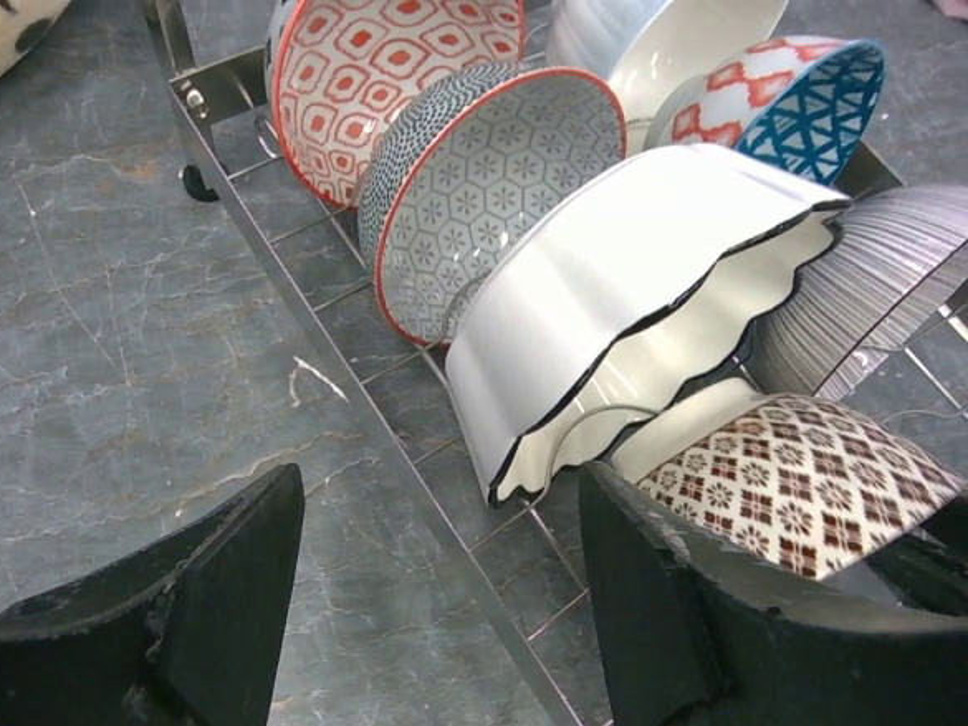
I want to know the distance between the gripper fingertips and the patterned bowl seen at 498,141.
6.9 inches.

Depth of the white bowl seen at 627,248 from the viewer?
6.2 inches.

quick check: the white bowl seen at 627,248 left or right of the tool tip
Right.

